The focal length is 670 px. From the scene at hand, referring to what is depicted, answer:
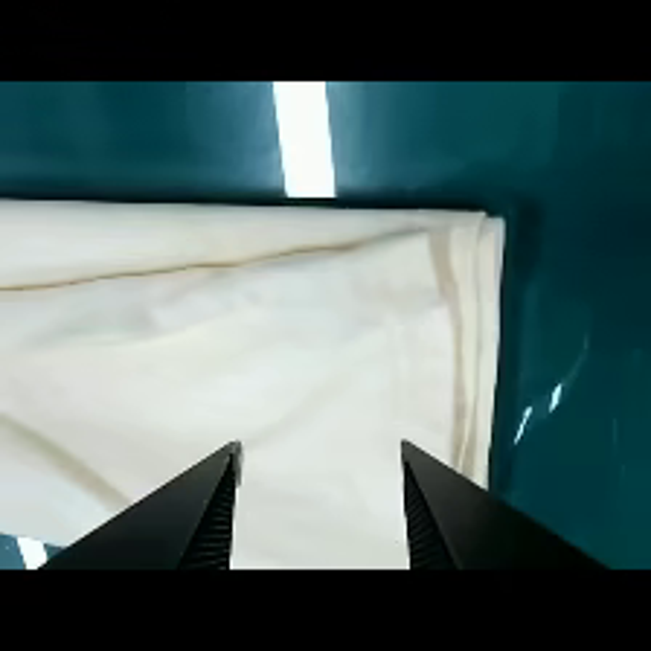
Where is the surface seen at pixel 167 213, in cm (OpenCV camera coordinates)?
(-4.4, -5.6, 25.3)

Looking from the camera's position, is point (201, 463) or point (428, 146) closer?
point (201, 463)

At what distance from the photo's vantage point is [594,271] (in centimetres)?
20.8

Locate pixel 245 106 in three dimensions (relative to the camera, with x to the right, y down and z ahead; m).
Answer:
(-0.012, -0.086, 0.224)

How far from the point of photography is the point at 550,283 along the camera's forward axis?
0.703ft

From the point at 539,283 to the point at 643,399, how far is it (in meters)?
0.052

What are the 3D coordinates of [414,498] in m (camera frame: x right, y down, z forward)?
(0.029, 0.030, 0.147)

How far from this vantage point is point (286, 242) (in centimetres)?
24.2

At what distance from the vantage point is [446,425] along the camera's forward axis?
251mm

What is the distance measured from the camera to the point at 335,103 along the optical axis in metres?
0.213

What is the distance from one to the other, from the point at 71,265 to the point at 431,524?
205 mm

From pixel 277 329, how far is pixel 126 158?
0.281ft

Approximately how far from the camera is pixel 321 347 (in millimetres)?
255

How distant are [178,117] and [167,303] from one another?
74 millimetres

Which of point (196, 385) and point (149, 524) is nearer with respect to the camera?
point (149, 524)

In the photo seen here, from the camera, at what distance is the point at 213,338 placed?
0.892 feet

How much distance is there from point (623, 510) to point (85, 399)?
231 mm

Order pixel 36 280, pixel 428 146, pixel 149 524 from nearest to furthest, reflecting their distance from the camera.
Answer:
pixel 149 524, pixel 428 146, pixel 36 280

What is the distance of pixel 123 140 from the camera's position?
0.247 metres

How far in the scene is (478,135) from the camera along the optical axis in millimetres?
202

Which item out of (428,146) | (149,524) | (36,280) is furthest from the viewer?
(36,280)

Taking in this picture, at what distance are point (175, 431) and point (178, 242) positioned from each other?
0.091m
